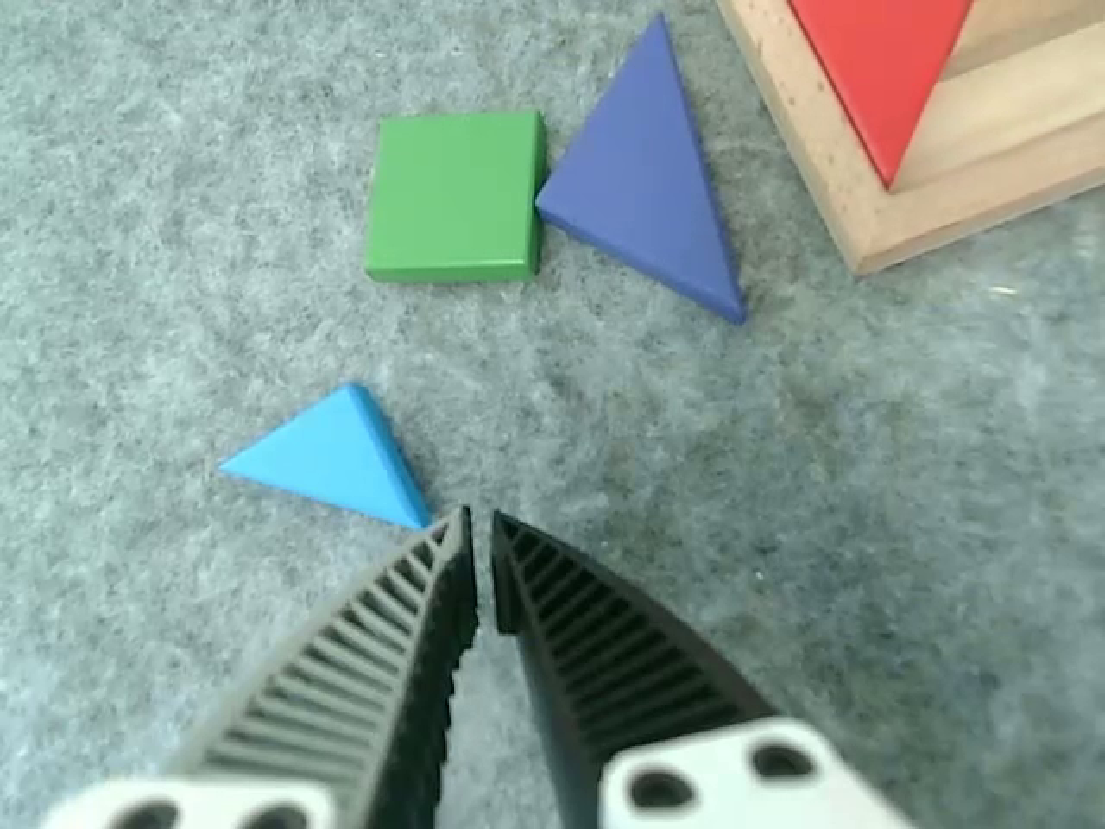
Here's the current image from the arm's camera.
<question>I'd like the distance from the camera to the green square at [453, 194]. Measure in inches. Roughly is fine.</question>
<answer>About 6 in from the camera.</answer>
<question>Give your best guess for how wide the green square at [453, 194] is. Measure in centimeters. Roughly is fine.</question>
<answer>Best guess: 4 cm.</answer>
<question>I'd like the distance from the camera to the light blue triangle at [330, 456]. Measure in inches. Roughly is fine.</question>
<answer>6 in.</answer>
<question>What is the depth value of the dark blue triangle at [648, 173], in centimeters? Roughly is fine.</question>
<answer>About 15 cm from the camera.</answer>
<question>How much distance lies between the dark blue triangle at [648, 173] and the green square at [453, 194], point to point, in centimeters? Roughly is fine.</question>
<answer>Roughly 4 cm in a straight line.</answer>
